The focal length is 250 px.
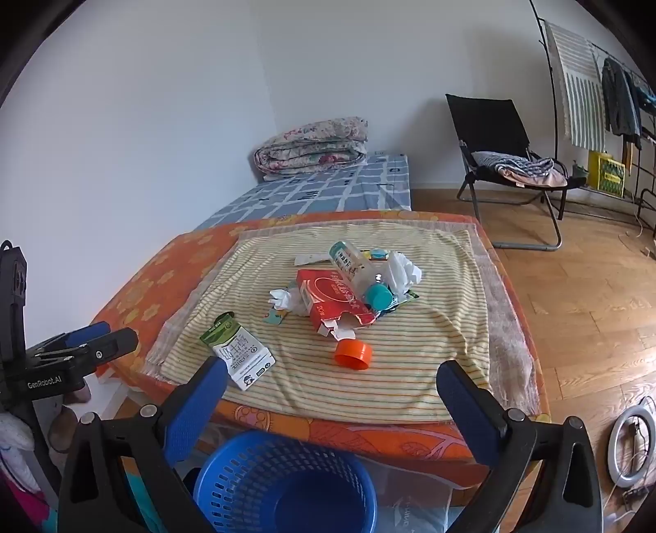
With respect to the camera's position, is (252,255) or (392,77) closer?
(252,255)

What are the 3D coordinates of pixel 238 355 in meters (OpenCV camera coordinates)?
(-0.111, 0.088, 0.288)

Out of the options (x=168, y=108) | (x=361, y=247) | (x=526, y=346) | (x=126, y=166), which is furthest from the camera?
(x=168, y=108)

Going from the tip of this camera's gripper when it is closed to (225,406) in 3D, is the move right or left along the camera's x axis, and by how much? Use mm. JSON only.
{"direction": "left", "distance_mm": 128}

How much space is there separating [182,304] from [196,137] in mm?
873

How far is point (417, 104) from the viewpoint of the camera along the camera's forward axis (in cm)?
122.5

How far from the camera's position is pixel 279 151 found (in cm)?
125.7

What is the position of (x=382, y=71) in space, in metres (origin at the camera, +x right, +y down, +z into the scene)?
(0.335, -1.333, 1.138)

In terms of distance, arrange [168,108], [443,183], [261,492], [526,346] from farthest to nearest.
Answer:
1. [443,183]
2. [168,108]
3. [261,492]
4. [526,346]

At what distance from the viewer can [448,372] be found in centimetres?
9.1

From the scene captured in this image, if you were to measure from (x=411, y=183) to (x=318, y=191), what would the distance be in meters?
0.90

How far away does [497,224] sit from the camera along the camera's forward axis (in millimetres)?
1045

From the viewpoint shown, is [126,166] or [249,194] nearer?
[126,166]

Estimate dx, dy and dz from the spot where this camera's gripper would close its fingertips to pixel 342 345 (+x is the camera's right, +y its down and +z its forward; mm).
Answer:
(14, 29, 137)

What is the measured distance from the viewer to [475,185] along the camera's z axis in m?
1.41

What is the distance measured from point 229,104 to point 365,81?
84.3 cm

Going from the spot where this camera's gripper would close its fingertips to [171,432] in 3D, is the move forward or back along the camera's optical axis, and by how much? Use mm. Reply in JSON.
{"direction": "back", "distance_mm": 71}

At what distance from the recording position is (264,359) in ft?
0.96

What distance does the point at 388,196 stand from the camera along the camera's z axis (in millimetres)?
772

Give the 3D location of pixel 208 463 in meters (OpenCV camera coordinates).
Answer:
(-0.158, 0.235, 0.241)

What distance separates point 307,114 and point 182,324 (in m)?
1.57

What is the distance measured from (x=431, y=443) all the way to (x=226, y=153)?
137.5cm

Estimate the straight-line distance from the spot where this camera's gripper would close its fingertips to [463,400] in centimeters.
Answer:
7.2

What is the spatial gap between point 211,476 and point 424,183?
179.2cm

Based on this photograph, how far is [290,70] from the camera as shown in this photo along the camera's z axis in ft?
3.97

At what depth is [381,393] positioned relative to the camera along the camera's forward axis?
25.3cm

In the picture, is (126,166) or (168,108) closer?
(126,166)
